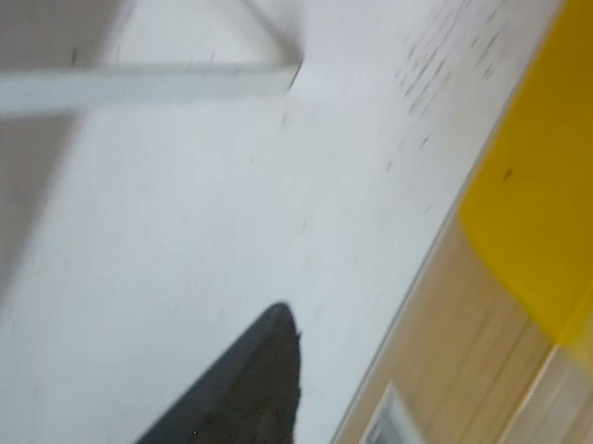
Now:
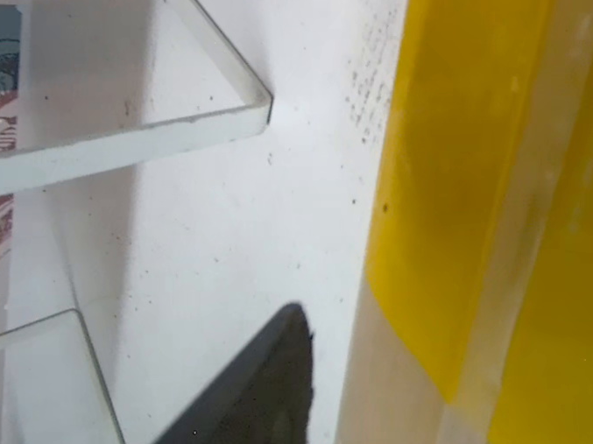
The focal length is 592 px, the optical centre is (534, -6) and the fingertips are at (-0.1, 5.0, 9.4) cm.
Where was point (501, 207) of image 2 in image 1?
out of view
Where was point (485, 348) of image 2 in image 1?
out of view
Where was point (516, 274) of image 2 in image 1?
out of view
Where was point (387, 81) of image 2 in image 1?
[452, 60]
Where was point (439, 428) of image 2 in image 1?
[542, 366]
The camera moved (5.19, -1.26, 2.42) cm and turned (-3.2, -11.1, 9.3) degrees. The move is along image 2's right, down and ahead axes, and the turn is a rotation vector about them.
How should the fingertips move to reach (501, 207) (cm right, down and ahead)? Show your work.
Same point in image 1: out of view, so can't triangulate
Depth ≈ 9.8 cm
Right of the camera ≈ -0.5 cm
Down from the camera ≈ 3.3 cm
From the fingertips = (right, down, depth) - fingertips = (-0.5, 3.3, 9.8) - (-0.1, 5.0, 9.4) = (-0.4, -1.7, 0.4) cm
Would the fingertips close on that exact spot? maybe
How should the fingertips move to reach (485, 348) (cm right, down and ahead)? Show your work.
Same point in image 1: out of view, so can't triangulate
Depth ≈ 10.3 cm
Right of the camera ≈ -0.8 cm
Down from the camera ≈ 5.8 cm
From the fingertips = (right, down, depth) - fingertips = (-0.8, 5.8, 10.3) - (-0.1, 5.0, 9.4) = (-0.7, 0.8, 0.9) cm
Would the fingertips close on that exact spot? maybe
